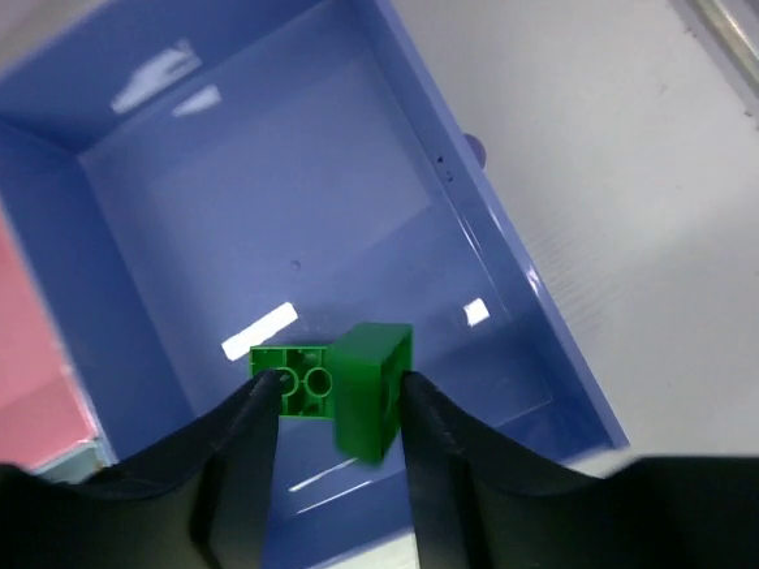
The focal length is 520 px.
[request] To blur out the part of the larger blue tray seen at x=253, y=171 for privacy, which half of the image should I blur, left or right?
[reply] left
[request] Is the larger blue tray seen at x=253, y=171's pixel x-coordinate greater than half the image width?
[reply] no
